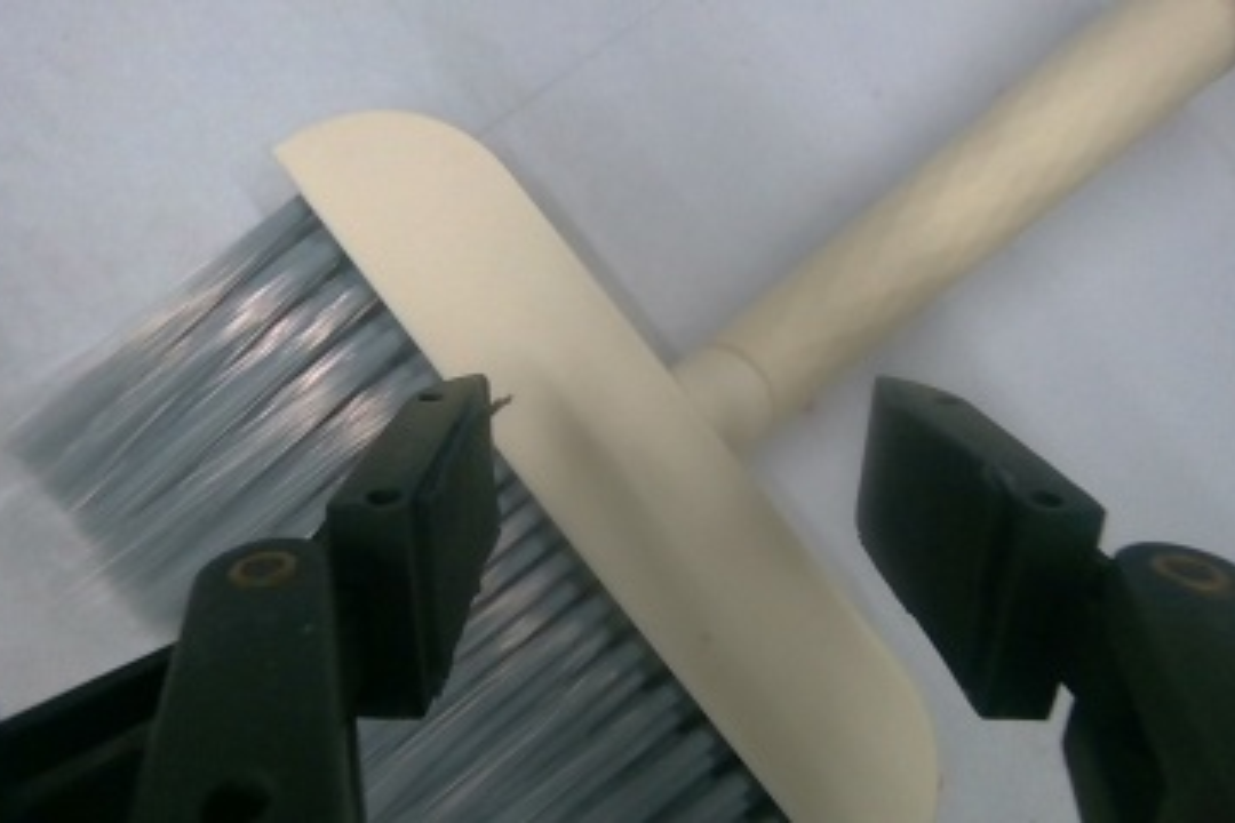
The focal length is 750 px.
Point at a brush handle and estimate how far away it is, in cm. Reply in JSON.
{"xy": [1164, 42], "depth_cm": 14.3}
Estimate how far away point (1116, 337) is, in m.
0.158
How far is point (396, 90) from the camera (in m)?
0.149
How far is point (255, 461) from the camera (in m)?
0.129
